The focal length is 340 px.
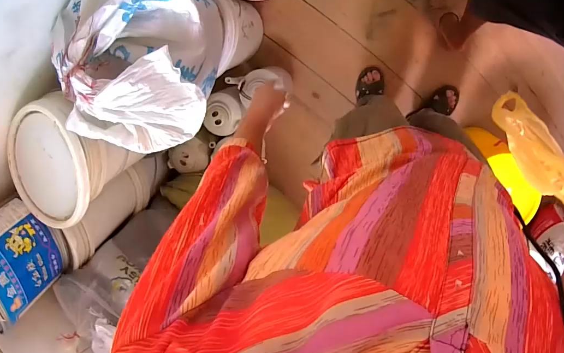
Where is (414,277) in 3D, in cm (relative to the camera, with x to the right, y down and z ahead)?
(8.2, 6.1, 18.8)

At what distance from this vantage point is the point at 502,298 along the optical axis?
0.607ft

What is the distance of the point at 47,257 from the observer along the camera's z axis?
0.763m

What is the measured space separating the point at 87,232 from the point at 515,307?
1.058 metres

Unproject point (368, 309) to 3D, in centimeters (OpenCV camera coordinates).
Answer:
(4.7, 7.3, 16.9)

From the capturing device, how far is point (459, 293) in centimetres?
18.4

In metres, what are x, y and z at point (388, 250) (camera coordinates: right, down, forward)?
(0.068, 0.046, 0.201)

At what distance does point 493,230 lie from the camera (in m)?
0.256

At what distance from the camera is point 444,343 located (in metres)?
0.153

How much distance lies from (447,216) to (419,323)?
0.431ft

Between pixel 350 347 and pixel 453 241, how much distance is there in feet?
0.429

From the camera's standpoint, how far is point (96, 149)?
70.8 cm

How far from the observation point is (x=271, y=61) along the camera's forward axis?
125.5 cm

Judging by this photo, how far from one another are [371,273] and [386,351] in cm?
4.8

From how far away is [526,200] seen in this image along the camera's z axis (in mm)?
902

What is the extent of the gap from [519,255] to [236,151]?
366 mm

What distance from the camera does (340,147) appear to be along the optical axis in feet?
1.589

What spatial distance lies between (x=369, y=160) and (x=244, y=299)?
0.296 m
